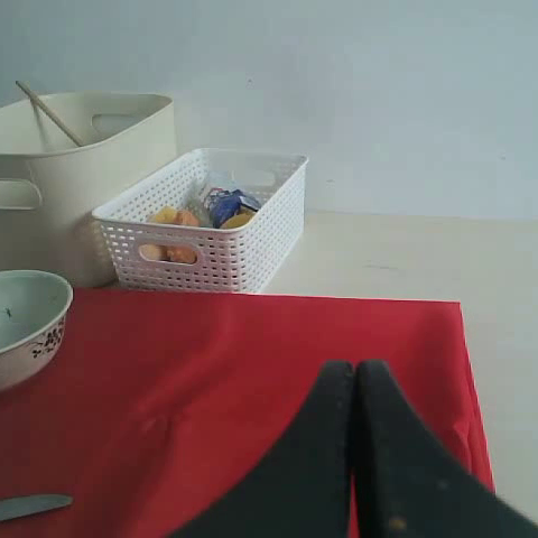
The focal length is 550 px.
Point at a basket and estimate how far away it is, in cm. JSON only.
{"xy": [237, 260], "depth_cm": 47.9}
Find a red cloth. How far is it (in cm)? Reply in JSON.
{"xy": [167, 391], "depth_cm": 40.1}
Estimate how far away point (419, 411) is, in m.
0.37
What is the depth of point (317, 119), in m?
0.66
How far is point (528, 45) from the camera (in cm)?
57.5
